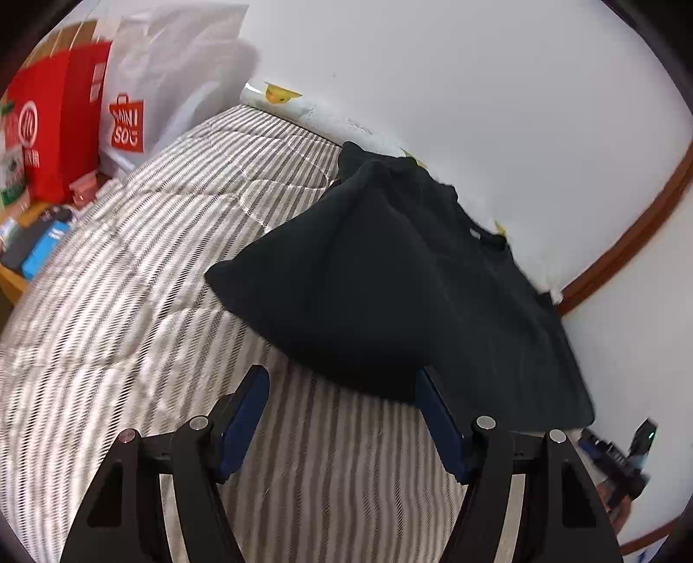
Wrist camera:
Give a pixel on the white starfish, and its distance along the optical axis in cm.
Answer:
No white starfish in view, so I can't say.
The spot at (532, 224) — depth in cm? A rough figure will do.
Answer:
Depth: 50cm.
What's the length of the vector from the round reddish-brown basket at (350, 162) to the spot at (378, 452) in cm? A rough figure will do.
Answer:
I don't see the round reddish-brown basket anywhere in the frame.
